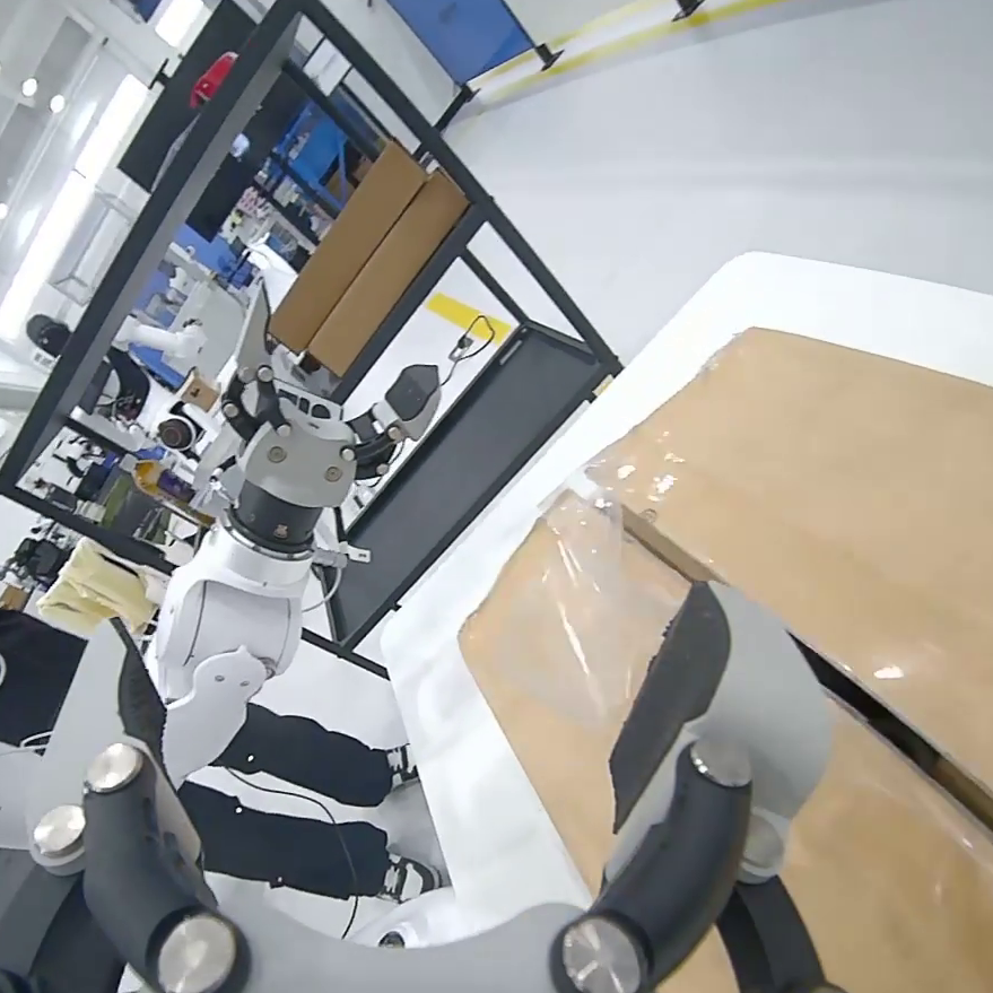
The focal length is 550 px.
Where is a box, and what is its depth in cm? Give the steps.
Pixel: (441, 203)
Endpoints: (322, 363), (454, 183)
Size in pixels = sqrt((454 - 322)**2 + (363 - 183)**2) = 223 px
True size ~ 32.3 cm
Distance from the camera = focal length * true size / size in pixels = 550 * 32.3 / 223 = 79.7 cm
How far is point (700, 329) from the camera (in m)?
0.543
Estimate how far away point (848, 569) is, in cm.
19.7
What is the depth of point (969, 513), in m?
0.177
